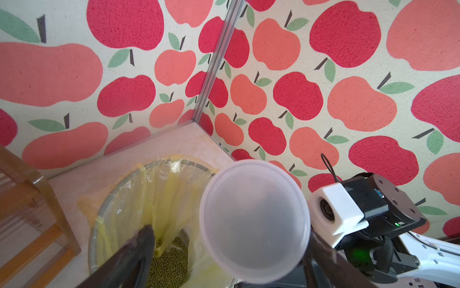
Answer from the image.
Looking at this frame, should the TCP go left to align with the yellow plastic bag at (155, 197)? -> yes
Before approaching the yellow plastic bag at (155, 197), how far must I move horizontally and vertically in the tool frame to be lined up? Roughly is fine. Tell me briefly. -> It's 0.14 meters to the left and 0.15 meters down.
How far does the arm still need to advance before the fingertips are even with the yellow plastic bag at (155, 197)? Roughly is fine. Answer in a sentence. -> The gripper's remaining advance to be level with the yellow plastic bag at (155, 197) is 0.18 meters.
